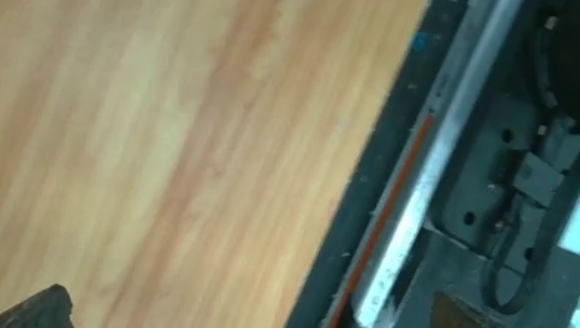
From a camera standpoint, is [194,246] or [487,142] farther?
[487,142]

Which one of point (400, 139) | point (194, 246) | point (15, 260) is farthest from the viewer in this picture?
point (400, 139)

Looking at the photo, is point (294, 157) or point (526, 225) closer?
point (294, 157)

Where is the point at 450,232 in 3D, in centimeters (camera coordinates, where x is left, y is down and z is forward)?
(-7.1, 3.1, 28.6)

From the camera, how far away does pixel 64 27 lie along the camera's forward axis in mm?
216

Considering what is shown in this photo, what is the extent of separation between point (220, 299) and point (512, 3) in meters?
0.183

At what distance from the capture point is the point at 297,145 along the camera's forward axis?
256 millimetres

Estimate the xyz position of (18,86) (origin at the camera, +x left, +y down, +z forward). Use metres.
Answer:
(0.091, -0.026, 0.211)

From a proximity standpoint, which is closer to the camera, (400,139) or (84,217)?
(84,217)

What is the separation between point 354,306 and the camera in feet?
0.904

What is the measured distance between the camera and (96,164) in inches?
8.79

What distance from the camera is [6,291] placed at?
0.698ft

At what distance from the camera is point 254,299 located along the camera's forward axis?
0.252 meters

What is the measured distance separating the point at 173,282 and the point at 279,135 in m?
0.070

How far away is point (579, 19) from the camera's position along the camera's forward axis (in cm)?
27.6

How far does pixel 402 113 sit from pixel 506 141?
50 millimetres

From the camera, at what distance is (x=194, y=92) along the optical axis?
237 mm

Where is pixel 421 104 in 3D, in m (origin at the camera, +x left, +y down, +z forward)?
(-0.058, -0.026, 0.293)

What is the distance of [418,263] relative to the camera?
11.26 inches

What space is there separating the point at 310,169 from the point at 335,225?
0.028m

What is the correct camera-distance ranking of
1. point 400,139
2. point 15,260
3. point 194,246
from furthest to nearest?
1. point 400,139
2. point 194,246
3. point 15,260

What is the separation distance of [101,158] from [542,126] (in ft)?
0.645

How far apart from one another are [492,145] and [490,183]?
17mm
